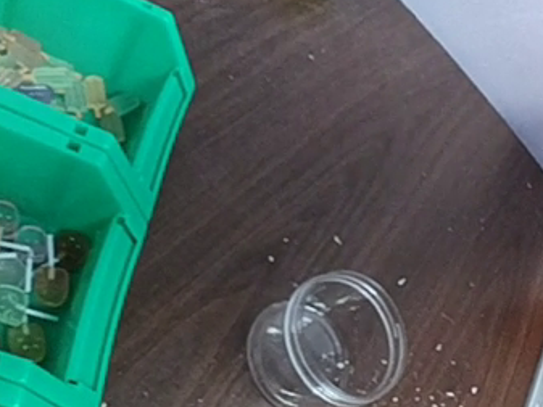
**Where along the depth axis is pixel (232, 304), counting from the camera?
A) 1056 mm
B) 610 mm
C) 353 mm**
C

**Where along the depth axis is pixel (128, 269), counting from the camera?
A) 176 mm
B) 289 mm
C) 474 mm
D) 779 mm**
B

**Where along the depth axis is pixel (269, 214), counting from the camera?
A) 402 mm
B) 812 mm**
A

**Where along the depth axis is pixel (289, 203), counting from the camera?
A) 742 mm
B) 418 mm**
B

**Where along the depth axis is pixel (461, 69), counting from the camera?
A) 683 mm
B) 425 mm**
A

